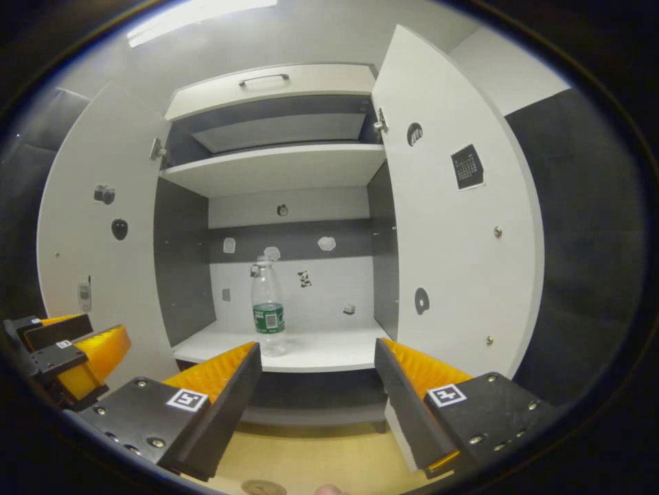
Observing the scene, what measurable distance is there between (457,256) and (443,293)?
58 mm

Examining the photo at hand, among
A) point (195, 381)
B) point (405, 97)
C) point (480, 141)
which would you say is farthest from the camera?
point (405, 97)

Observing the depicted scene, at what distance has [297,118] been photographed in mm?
469

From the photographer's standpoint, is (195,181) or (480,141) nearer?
(480,141)

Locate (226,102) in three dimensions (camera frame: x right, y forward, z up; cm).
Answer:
(-20.6, 32.4, 34.9)

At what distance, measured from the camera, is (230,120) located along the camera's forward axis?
1.363 ft

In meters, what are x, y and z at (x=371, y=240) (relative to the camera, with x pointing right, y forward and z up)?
(0.116, 0.602, 0.023)

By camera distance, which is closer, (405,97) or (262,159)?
(405,97)

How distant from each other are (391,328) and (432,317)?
215 mm

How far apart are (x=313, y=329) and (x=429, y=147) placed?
50.6cm

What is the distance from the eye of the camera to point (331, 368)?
327 mm

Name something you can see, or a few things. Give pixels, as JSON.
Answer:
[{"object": "round brown coaster", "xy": [263, 487]}]

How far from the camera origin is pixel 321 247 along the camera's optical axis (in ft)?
1.946

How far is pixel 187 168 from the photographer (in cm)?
35.5

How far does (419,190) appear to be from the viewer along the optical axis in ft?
0.898

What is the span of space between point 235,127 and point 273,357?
2.068 feet

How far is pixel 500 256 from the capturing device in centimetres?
13.5

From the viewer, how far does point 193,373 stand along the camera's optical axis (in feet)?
0.269
